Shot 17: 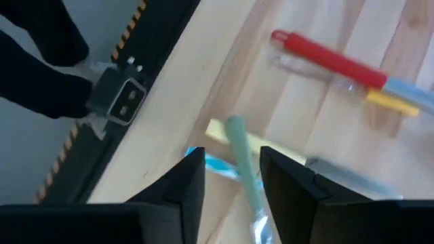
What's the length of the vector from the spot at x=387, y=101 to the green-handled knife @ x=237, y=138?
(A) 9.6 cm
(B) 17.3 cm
(B) 17.3 cm
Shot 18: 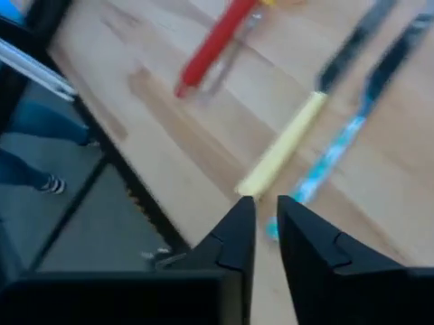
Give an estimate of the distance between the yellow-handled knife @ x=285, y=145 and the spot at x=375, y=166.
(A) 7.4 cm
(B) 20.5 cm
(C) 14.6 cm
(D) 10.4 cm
(A) 7.4 cm
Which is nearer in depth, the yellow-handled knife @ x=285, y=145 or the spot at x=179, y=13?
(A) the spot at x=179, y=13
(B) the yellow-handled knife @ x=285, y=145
(B) the yellow-handled knife @ x=285, y=145
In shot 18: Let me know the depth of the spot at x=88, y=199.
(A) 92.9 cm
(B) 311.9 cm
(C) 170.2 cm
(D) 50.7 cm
(C) 170.2 cm
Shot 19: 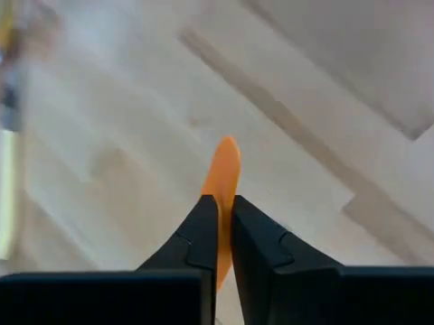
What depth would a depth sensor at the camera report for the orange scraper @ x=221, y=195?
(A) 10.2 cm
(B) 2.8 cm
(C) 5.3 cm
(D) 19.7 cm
(A) 10.2 cm
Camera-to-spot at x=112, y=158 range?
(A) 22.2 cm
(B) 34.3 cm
(A) 22.2 cm
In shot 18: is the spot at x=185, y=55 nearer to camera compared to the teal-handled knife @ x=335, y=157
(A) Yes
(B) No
(B) No
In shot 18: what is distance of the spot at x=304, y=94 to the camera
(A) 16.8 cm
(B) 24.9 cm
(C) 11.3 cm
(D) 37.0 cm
(B) 24.9 cm
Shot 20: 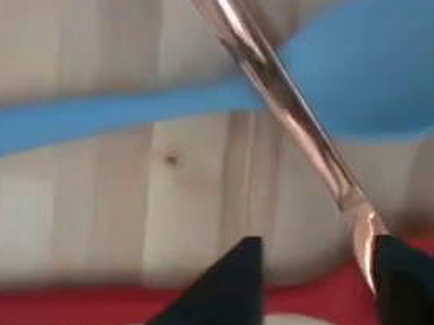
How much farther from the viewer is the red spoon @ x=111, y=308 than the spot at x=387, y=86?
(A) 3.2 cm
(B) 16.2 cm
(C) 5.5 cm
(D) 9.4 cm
(C) 5.5 cm
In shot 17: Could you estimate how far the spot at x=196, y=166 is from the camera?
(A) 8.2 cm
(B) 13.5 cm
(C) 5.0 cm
(A) 8.2 cm
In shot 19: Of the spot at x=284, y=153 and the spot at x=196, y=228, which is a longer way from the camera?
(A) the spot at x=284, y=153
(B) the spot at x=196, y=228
(A) the spot at x=284, y=153
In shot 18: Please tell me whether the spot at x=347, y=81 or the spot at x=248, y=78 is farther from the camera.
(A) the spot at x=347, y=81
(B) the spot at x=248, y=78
(B) the spot at x=248, y=78
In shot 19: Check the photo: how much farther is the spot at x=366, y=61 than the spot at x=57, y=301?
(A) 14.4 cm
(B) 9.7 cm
(A) 14.4 cm
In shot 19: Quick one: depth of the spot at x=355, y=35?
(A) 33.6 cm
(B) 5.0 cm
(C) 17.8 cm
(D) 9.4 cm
(C) 17.8 cm
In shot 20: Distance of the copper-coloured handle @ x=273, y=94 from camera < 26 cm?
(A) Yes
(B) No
(A) Yes
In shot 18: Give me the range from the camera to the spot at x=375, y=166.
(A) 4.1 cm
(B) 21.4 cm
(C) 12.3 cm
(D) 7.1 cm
(B) 21.4 cm
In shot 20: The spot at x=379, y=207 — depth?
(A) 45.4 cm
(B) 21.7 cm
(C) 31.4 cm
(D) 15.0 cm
(B) 21.7 cm
